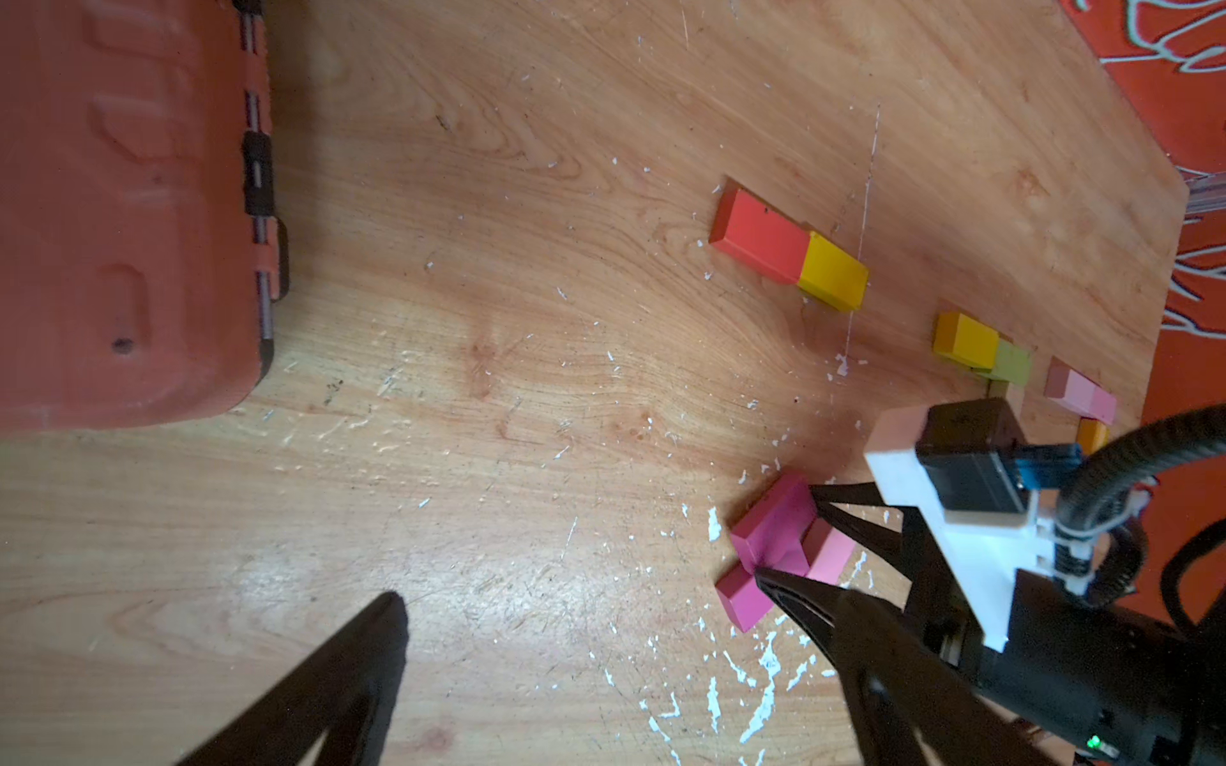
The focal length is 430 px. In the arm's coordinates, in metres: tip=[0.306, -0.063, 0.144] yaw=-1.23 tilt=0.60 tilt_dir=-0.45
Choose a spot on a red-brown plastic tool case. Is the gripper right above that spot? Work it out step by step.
Red-brown plastic tool case: at (126, 199)
Spot straight below the gripper: (505, 468)
Error right in the picture ≈ -0.102 m
Error up in the picture ≈ 0.089 m
Picture right, in the arm's axes = (cos(yaw), sin(yaw)) = (cos(-1.23), sin(-1.23)) = (0.334, -0.942)
Picture up, in the arm's axes = (-sin(yaw), cos(yaw)) = (0.942, 0.334)
Move = error right × picture right + error up × picture up = -0.102 × (0.334, -0.942) + 0.089 × (0.942, 0.334) = (0.050, 0.126) m
Goal = tip + move = (0.306, -0.063) + (0.050, 0.126) = (0.356, 0.063) m
Distance to move = √(0.050² + 0.126²) = 0.136 m
Lined up (within 0.02 m)? 0.136 ≥ 0.02, so no
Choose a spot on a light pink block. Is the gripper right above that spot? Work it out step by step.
Light pink block: at (828, 550)
Spot straight below the gripper: (505, 468)
Error right in the picture ≈ 0.204 m
Error up in the picture ≈ -0.072 m
Picture right, in the arm's axes = (cos(yaw), sin(yaw)) = (cos(-1.23), sin(-1.23)) = (0.334, -0.942)
Picture up, in the arm's axes = (-sin(yaw), cos(yaw)) = (0.942, 0.334)
Move = error right × picture right + error up × picture up = 0.204 × (0.334, -0.942) + (-0.072) × (0.942, 0.334) = (0.000, -0.216) m
Goal = tip + move = (0.306, -0.063) + (0.000, -0.216) = (0.306, -0.279) m
Distance to move = √(0.000² + (-0.216)²) = 0.216 m
Lined up (within 0.02 m)? 0.216 ≥ 0.02, so no
